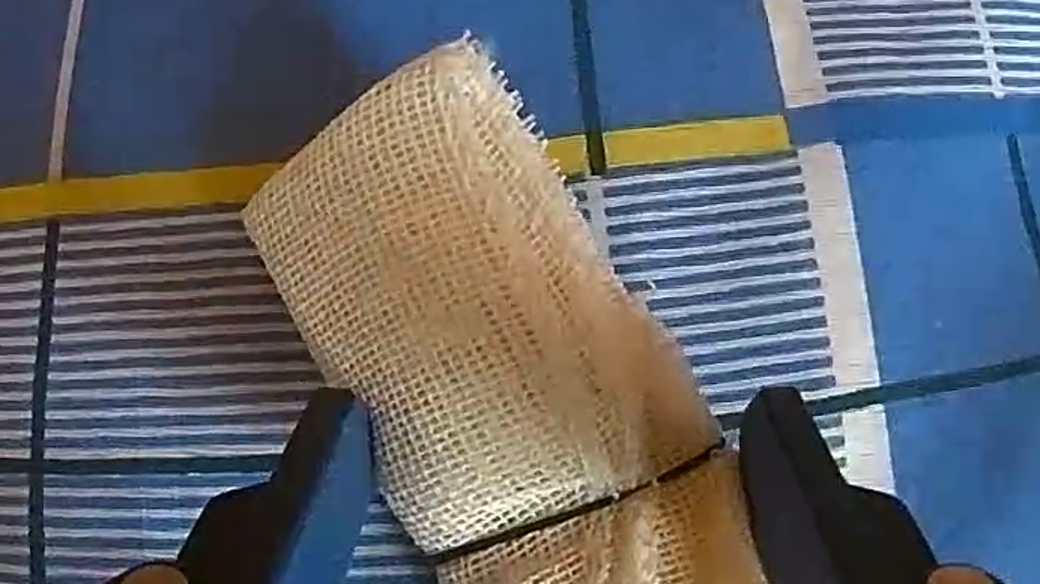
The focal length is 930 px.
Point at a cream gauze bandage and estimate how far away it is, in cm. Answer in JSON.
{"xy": [442, 278], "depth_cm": 11.6}
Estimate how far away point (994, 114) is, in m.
0.161
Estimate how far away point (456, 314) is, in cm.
11.5
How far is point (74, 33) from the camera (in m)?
0.163
